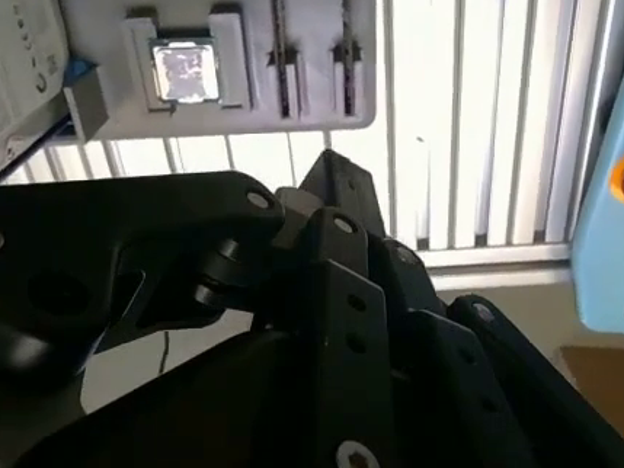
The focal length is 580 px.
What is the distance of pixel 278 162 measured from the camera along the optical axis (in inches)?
14.39

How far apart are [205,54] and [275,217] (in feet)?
0.748

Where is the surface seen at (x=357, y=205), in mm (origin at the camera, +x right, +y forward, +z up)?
(11, 134, 7)

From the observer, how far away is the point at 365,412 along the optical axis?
0.072 m

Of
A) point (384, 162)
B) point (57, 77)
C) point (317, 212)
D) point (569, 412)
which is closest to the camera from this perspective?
point (569, 412)

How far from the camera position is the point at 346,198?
0.135 meters

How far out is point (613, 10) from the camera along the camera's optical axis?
307 mm

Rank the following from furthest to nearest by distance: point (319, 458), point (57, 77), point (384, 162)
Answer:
point (384, 162) > point (57, 77) > point (319, 458)

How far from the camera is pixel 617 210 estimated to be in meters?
0.340

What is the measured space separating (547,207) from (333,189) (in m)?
0.285

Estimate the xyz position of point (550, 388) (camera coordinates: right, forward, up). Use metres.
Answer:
(0.041, 0.099, -0.026)

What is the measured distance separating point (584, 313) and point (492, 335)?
1.042 ft

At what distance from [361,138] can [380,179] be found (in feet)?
0.103

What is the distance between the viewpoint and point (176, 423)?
68mm

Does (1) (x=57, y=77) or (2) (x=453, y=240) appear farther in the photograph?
(2) (x=453, y=240)

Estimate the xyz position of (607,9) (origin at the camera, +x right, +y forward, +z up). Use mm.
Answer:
(164, 308, 124)

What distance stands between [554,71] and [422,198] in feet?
0.364

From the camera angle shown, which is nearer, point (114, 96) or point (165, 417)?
point (165, 417)

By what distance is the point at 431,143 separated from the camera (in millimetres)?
355

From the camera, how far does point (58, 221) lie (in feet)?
0.268

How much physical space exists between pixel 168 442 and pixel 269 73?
0.263 metres

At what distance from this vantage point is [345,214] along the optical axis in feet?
0.385
